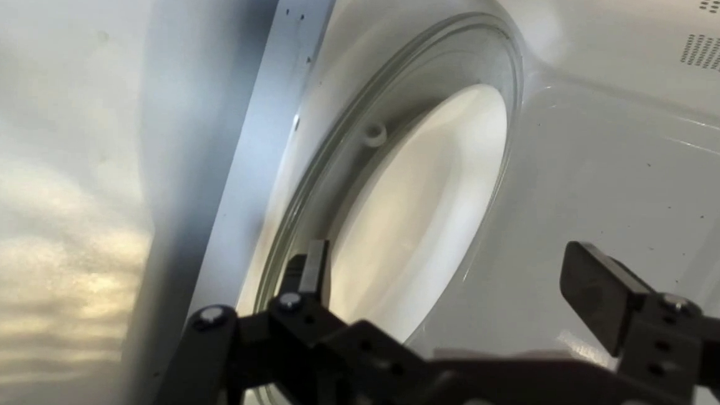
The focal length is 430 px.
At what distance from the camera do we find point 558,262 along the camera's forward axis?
370 mm

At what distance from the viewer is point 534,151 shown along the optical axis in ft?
1.228

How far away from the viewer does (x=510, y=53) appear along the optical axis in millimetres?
266

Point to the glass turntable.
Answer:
(430, 73)

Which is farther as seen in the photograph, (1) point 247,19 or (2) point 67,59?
(1) point 247,19

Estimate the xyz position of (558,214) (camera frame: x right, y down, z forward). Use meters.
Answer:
(0.171, 0.011, 0.368)

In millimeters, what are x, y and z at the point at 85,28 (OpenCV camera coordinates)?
(-85, -54, 133)

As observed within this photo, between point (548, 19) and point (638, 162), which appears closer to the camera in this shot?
point (548, 19)

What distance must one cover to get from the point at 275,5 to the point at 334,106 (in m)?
0.053

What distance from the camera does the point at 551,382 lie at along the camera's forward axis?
0.082 m

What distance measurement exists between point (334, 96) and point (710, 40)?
19.8 centimetres

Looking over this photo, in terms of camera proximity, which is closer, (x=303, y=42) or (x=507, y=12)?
(x=303, y=42)

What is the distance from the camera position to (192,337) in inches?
3.86

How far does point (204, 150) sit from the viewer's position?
185 mm

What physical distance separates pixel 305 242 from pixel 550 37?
0.216 metres

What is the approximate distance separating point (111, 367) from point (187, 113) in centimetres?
12.3

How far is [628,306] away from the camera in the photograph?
0.120m

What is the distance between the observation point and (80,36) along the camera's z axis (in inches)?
5.23
